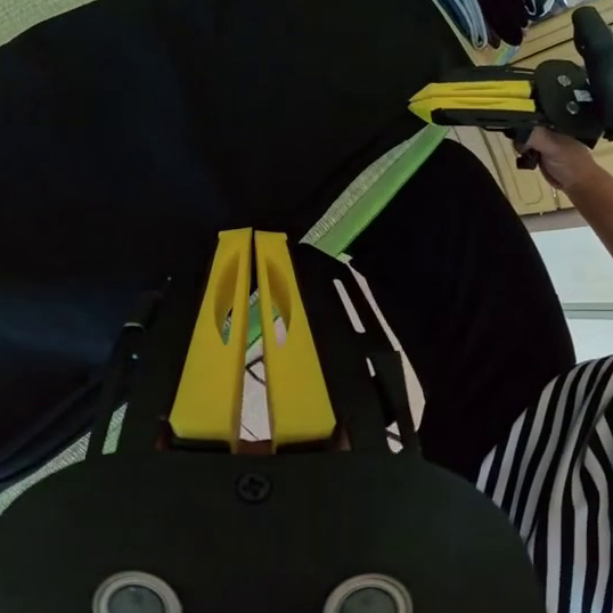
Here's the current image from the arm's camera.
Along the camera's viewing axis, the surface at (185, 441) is 64 mm out.
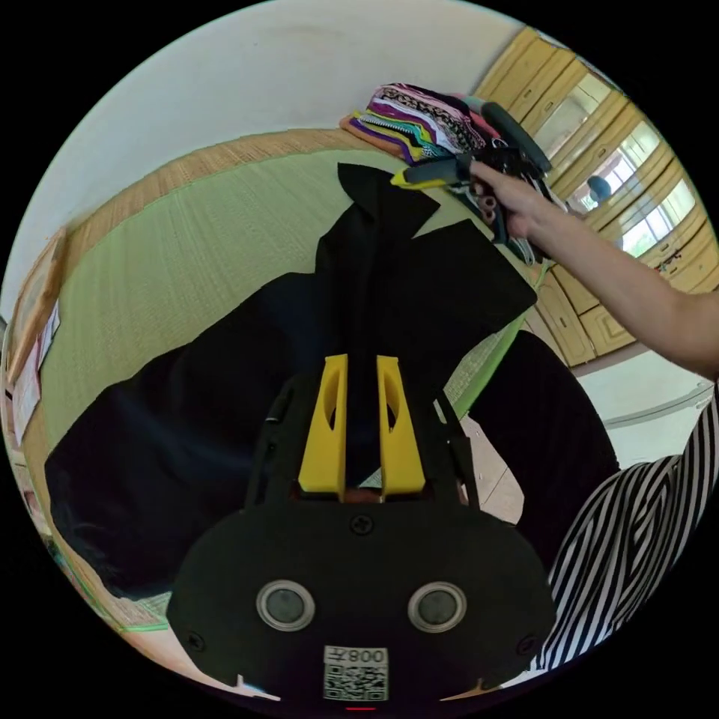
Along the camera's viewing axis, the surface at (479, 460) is 1105 mm out.
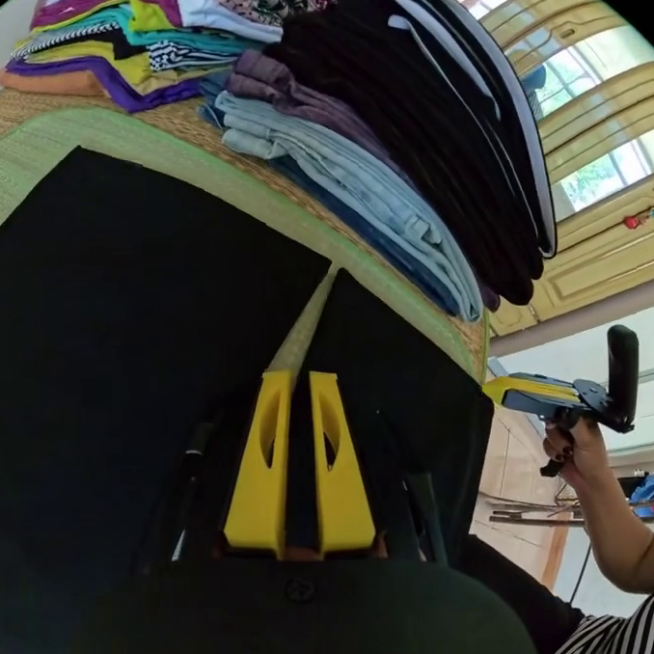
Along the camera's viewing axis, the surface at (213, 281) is 236 mm out.
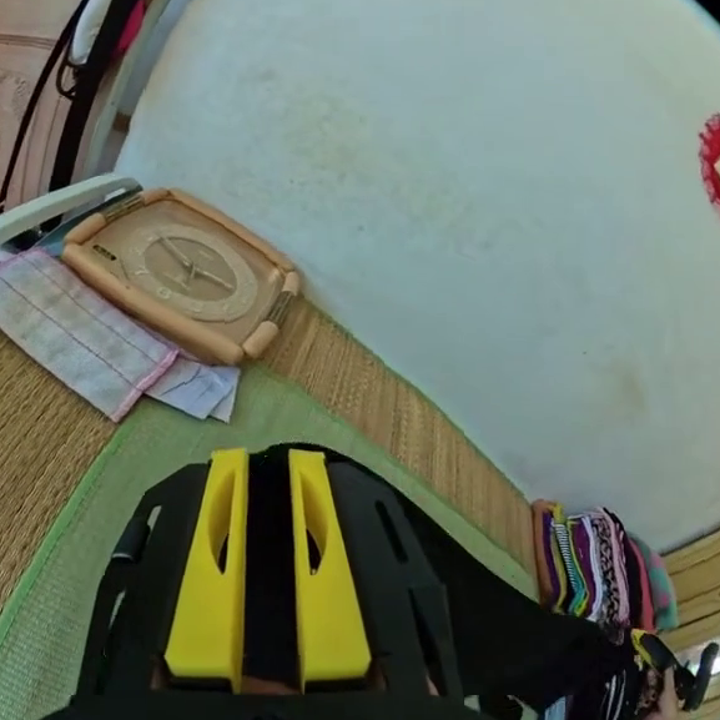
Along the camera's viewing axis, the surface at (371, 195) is 815 mm out.
